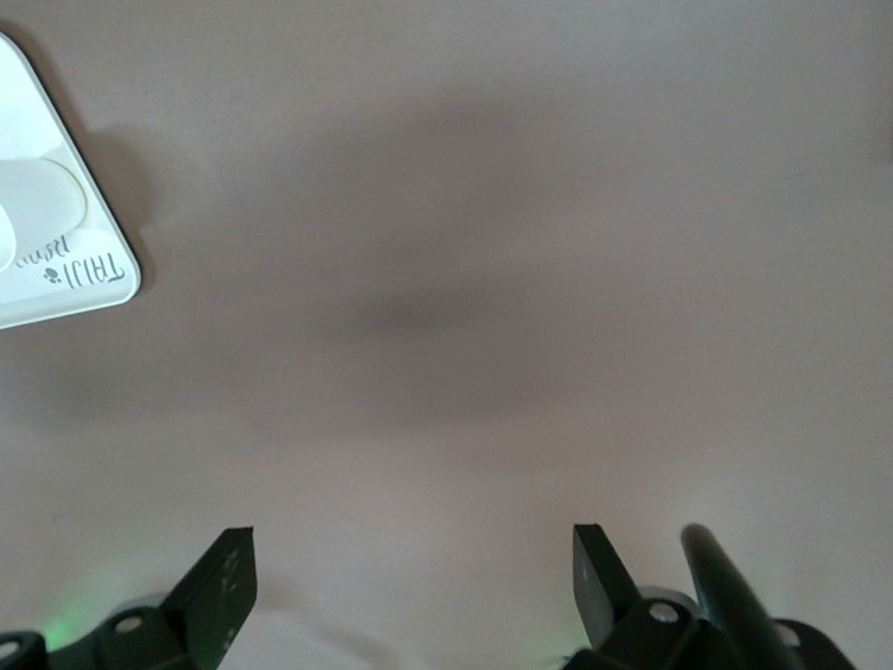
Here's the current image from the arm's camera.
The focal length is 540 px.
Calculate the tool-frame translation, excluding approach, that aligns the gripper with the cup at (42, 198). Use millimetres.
294mm left, 135mm up
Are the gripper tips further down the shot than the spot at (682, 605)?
no
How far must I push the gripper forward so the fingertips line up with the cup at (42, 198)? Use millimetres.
259mm
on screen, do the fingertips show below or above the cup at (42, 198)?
below
